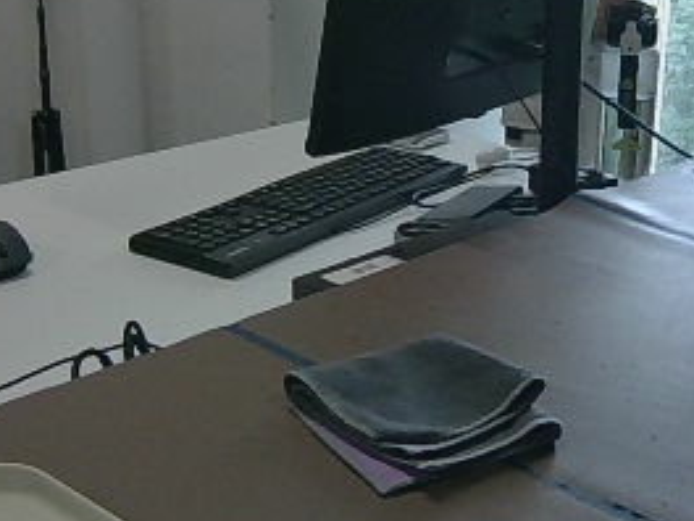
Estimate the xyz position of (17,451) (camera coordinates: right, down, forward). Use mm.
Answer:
(-181, 106, 702)

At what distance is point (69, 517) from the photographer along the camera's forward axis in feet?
2.072

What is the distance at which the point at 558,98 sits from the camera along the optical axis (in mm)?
1235

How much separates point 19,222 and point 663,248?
0.739 meters

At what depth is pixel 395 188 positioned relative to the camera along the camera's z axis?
1459 mm

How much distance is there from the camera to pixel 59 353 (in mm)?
1062

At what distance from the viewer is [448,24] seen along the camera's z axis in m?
1.199

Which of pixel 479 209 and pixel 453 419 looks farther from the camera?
pixel 479 209

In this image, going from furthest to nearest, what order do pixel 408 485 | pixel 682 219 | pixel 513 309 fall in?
pixel 682 219 > pixel 513 309 > pixel 408 485

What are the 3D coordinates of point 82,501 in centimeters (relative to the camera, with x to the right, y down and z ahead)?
(-13.0, 11.9, 62.5)

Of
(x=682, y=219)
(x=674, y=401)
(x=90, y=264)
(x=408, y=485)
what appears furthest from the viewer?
(x=90, y=264)

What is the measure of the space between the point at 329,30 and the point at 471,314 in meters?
0.321

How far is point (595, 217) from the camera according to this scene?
1.092 metres

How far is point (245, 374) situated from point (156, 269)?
48.4 cm

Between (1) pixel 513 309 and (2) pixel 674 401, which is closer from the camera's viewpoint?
(2) pixel 674 401

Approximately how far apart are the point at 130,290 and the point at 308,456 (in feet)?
1.793

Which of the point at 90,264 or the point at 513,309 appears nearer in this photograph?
the point at 513,309

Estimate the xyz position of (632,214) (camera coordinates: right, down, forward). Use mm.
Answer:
(259, -42, 1092)

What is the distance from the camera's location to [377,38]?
3.663 feet

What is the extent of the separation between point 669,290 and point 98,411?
17.10 inches

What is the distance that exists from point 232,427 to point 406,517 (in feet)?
0.457

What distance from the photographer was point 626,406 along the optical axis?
74.2cm

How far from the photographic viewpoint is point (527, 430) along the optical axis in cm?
68.5
